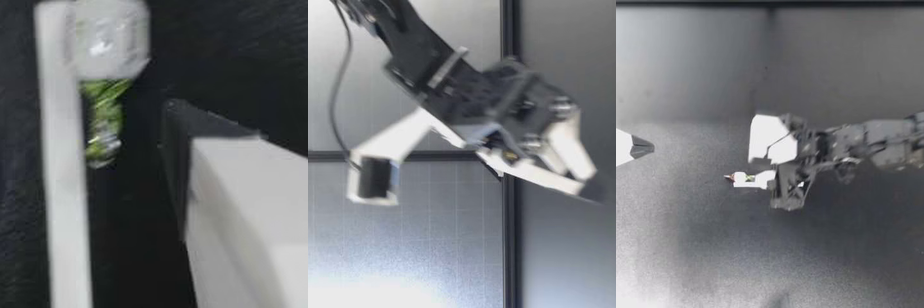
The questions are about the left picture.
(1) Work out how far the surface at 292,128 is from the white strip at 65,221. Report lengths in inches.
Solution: 2.5
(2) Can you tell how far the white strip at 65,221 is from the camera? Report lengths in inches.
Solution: 8.3
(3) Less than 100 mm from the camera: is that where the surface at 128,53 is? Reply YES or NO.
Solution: NO
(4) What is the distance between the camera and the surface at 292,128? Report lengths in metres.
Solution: 0.217
